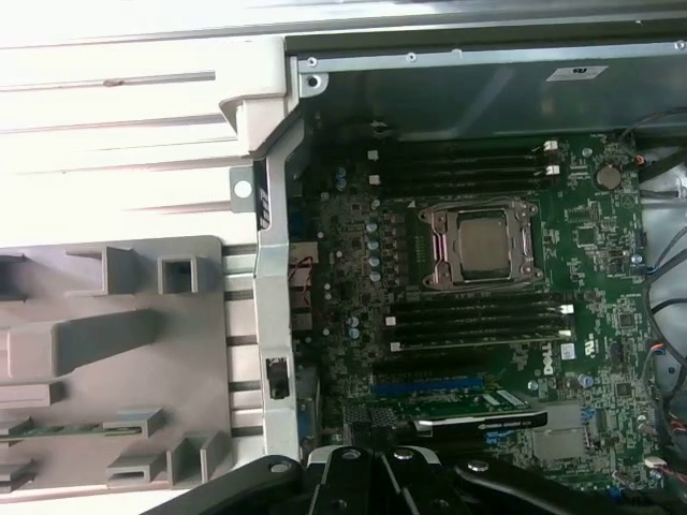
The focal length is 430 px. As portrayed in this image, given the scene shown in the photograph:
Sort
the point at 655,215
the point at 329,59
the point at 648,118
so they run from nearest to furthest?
the point at 329,59 < the point at 648,118 < the point at 655,215

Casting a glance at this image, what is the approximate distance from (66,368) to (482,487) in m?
0.228

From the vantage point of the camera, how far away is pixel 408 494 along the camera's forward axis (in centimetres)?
9.4

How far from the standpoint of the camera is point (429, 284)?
1.171ft

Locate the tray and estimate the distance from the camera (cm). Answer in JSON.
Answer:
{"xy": [98, 343], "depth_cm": 27.1}

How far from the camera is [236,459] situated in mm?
368

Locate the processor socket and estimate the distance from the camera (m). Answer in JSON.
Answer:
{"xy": [482, 240], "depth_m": 0.354}

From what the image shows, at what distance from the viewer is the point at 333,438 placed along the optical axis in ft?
1.154

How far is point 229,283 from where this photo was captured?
37.3 cm

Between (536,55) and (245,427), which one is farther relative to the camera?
(245,427)

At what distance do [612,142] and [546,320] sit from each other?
0.166 m

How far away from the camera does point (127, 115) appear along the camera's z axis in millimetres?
377

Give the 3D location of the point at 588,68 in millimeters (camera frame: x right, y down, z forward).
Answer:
(144, -115, 246)

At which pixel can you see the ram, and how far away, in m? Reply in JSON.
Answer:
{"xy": [69, 428], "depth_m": 0.350}

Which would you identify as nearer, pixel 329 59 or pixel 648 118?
pixel 329 59

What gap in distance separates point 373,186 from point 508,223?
0.386 ft

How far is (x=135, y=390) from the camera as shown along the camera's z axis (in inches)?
14.21

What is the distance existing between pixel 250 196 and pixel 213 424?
0.759 ft

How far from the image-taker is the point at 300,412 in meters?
0.241

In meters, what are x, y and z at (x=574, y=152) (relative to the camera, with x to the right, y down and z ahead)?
(0.202, -0.096, 0.365)
